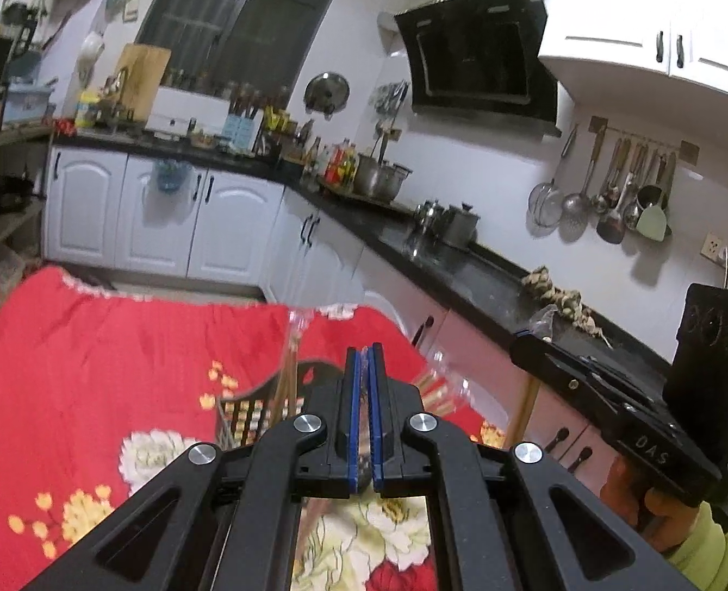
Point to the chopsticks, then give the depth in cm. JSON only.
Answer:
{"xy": [286, 384], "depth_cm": 27.9}

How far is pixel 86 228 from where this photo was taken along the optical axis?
118.6 centimetres

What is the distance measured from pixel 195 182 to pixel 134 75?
907 millimetres

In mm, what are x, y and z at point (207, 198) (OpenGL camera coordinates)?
(-753, 462, -1445)

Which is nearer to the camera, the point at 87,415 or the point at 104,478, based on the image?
the point at 104,478

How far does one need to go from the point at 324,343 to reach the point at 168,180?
1193mm

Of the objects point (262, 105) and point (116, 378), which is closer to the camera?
point (116, 378)

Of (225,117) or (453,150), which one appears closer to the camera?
(453,150)

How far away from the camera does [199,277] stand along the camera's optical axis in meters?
1.643

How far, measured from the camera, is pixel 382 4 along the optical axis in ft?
5.685

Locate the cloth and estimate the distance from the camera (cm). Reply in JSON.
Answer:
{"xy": [86, 368], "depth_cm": 32.4}

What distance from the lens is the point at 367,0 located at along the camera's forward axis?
5.516ft

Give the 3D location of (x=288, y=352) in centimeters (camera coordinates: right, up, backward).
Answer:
(-6.2, -4.8, -27.1)

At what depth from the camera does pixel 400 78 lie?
184.4 centimetres

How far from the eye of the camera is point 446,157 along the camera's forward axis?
1497 mm

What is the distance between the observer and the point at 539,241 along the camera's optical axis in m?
1.088

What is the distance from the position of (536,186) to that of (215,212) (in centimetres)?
143.5

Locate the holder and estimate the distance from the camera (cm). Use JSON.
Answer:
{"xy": [245, 416], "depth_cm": 28.8}

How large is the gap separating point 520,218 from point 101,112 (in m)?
2.193

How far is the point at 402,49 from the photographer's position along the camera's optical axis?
1849 millimetres
